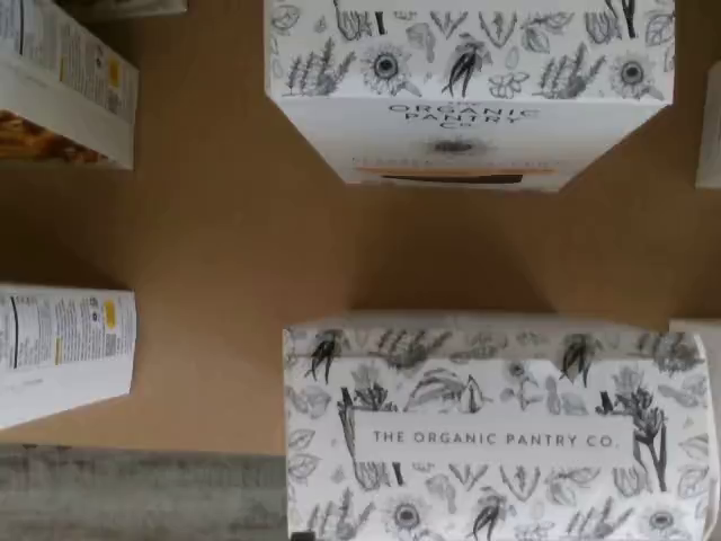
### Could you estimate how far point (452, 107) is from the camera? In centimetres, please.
about 21.5 centimetres

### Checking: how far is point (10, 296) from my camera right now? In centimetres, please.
about 26.9 centimetres

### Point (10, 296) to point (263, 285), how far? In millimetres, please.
about 141 millimetres

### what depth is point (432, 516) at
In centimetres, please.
about 19.5 centimetres

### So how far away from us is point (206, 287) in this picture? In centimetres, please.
about 38.8 centimetres

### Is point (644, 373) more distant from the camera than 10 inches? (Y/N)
N

